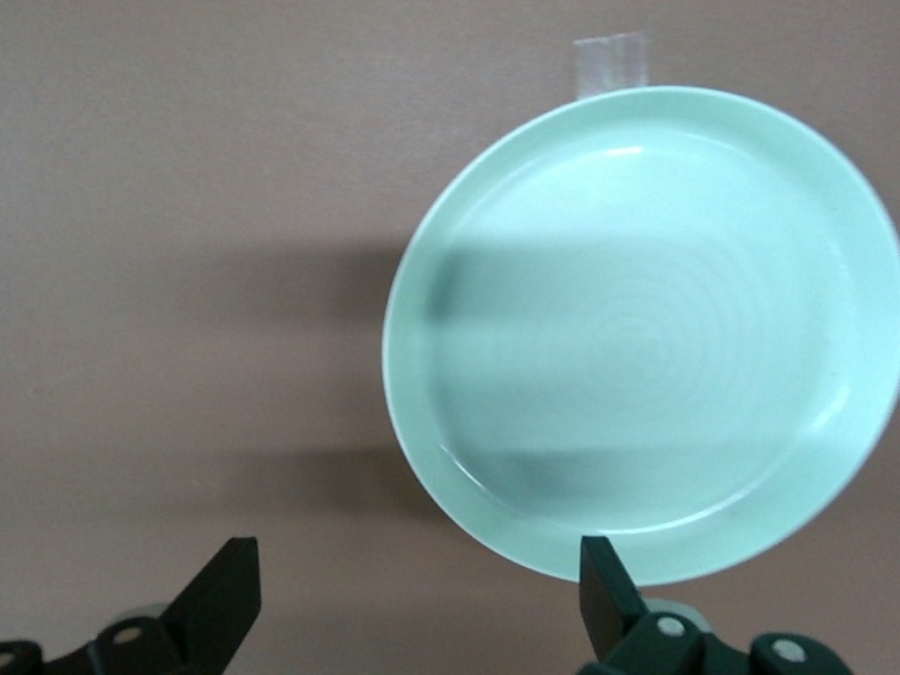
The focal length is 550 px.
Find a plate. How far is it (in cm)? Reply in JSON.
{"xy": [641, 322], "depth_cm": 20.7}
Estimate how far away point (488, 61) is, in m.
0.185
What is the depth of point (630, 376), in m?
0.212
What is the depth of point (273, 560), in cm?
23.8
